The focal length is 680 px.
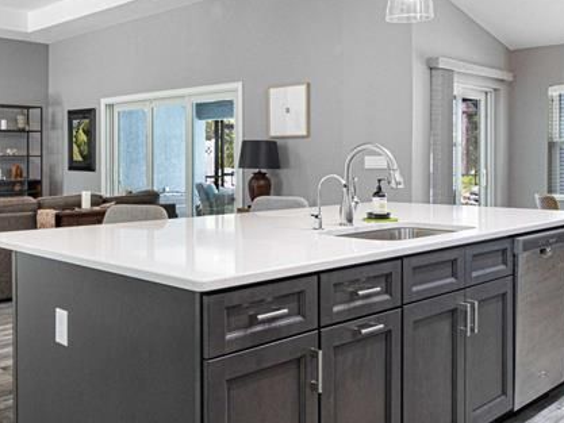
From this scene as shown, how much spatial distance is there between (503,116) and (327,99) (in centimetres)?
234

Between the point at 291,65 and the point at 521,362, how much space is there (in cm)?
384

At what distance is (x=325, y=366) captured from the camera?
2144 mm

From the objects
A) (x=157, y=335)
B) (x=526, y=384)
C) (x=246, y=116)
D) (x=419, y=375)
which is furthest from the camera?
(x=246, y=116)

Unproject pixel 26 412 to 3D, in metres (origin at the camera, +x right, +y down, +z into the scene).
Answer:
(-0.94, 0.74, 2.43)

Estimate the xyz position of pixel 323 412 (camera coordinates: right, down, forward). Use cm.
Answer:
(12, 61, 216)

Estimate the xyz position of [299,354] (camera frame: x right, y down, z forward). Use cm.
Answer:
(4, 42, 206)

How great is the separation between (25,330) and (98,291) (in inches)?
21.2

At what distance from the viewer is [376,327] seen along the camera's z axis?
7.67ft

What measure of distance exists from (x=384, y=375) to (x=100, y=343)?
3.21 ft

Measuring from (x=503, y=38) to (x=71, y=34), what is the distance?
546cm

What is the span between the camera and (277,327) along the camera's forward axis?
1995 millimetres

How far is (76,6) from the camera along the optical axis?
792 cm

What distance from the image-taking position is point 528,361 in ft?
10.9

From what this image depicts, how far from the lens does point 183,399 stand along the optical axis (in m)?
1.83

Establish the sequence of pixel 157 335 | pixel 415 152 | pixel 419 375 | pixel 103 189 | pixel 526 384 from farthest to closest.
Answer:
pixel 103 189 > pixel 415 152 > pixel 526 384 > pixel 419 375 > pixel 157 335

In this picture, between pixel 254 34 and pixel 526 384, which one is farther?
pixel 254 34

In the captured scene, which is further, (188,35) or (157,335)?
(188,35)

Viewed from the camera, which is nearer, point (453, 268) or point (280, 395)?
point (280, 395)

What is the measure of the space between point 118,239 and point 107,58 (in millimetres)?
6720

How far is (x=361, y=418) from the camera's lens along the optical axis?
2.34m

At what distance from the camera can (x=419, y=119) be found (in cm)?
578

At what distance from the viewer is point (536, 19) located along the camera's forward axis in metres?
6.64
